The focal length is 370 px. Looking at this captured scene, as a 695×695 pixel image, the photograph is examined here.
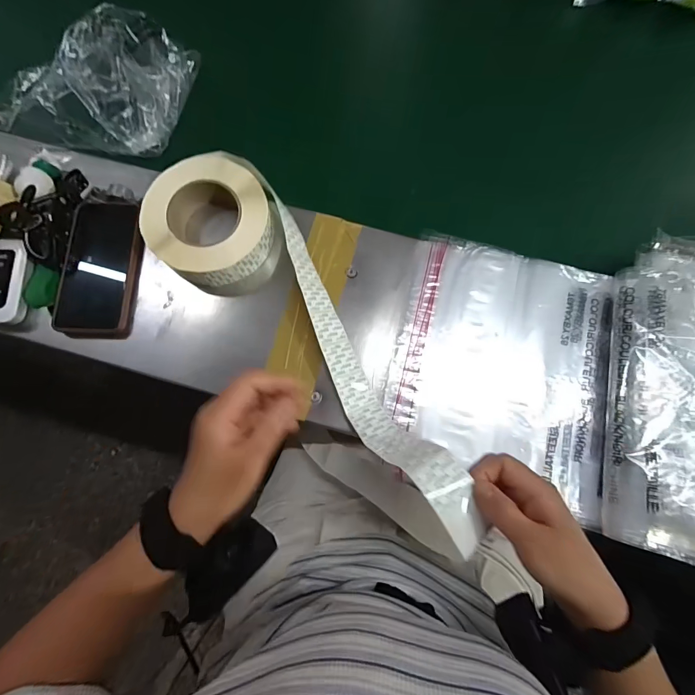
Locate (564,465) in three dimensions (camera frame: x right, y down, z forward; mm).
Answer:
(226, 122, 379)

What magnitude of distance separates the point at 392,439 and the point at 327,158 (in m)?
1.050

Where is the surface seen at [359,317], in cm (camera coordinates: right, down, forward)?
(1.5, -3.4, 42.4)

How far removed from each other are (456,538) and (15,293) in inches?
20.34

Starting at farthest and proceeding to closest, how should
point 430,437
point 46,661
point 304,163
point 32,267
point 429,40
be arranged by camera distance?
point 304,163 > point 429,40 > point 32,267 > point 430,437 > point 46,661

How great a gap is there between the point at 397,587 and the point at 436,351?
23.4cm

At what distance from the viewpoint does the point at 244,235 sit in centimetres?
40.4

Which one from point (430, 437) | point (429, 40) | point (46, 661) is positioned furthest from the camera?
point (429, 40)

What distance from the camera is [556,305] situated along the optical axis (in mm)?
412

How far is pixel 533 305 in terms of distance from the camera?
0.412 metres

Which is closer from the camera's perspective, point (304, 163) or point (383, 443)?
point (383, 443)

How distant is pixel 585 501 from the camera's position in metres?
0.373

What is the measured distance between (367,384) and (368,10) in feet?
3.627

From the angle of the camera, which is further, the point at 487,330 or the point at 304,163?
the point at 304,163

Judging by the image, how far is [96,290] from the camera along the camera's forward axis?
430 mm

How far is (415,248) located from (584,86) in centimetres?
63.9

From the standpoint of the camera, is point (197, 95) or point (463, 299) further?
point (197, 95)

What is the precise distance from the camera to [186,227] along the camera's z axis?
44.5cm

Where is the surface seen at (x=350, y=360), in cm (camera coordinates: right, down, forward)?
(0.4, 1.4, 40.5)

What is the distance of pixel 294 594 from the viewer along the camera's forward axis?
370mm

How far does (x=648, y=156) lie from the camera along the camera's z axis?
65.9cm

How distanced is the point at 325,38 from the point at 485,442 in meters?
1.160

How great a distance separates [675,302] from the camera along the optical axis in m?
0.363
